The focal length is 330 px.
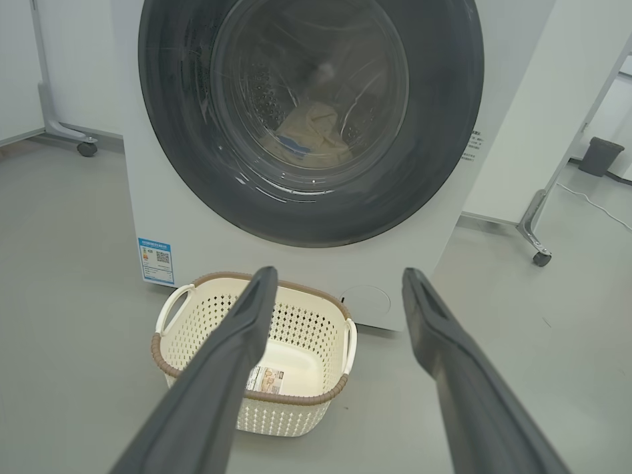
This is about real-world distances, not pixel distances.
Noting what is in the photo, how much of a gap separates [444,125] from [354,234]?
21.0 centimetres

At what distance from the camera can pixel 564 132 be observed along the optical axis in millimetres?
1045

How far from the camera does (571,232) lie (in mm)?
1432

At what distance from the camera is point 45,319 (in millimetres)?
608

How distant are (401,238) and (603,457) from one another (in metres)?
0.545

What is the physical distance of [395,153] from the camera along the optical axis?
0.480 metres

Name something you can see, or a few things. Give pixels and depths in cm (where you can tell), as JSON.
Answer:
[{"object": "clothes", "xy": [313, 137]}, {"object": "washing machine door", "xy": [311, 217], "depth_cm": 53.8}]

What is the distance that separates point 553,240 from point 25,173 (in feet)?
6.422

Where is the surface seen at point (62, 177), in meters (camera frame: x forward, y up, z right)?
(1.038, 0.185, -0.791)

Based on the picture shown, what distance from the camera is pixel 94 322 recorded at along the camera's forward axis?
0.619m

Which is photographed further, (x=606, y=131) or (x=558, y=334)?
(x=606, y=131)

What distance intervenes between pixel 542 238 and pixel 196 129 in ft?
4.665

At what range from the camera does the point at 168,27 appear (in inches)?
16.38

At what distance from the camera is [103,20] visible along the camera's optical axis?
95.1cm

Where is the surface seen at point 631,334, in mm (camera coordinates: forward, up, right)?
(863, -285, 912)

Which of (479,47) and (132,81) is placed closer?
(479,47)

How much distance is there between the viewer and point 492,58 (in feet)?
1.324

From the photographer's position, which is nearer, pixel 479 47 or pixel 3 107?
pixel 479 47
